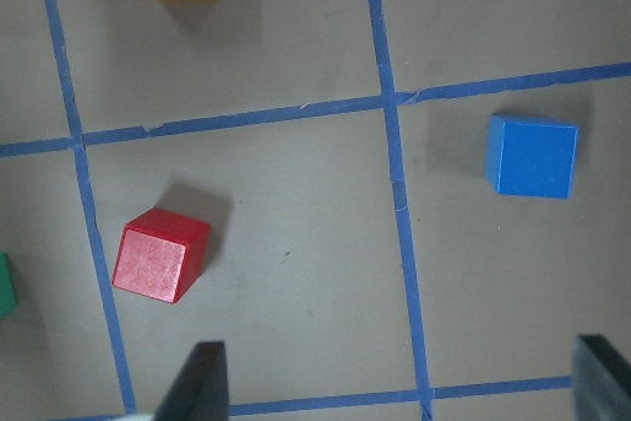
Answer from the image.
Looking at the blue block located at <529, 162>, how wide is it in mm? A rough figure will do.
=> Roughly 57 mm
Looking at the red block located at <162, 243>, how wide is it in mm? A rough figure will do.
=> Roughly 63 mm
